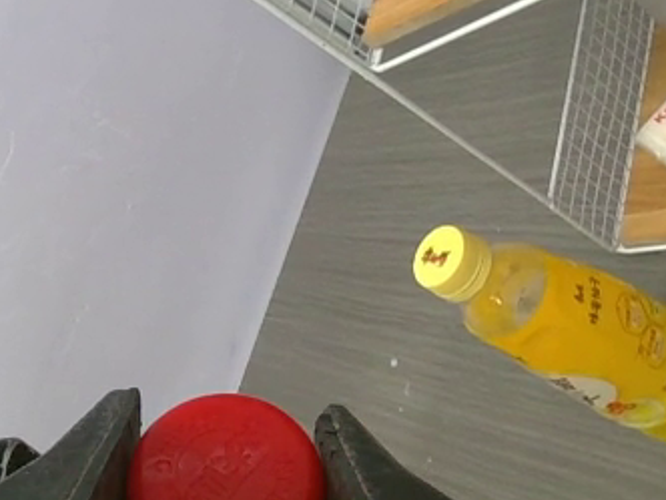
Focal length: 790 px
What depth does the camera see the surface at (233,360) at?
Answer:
Approximately 35.5 inches.
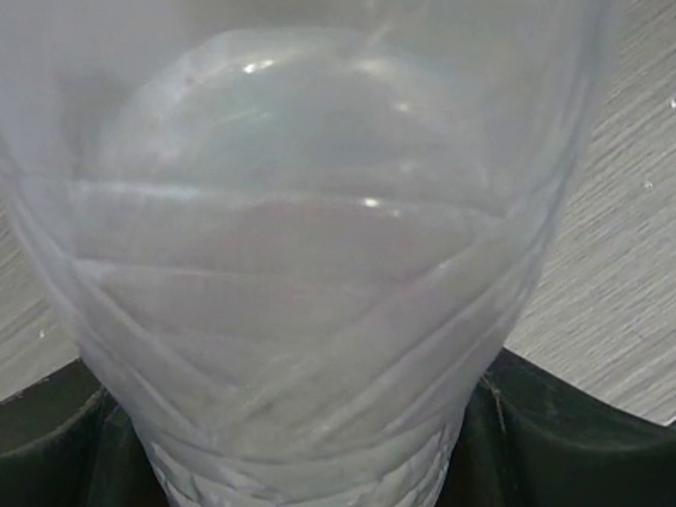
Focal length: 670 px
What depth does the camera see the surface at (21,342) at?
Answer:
Approximately 13.4 inches.
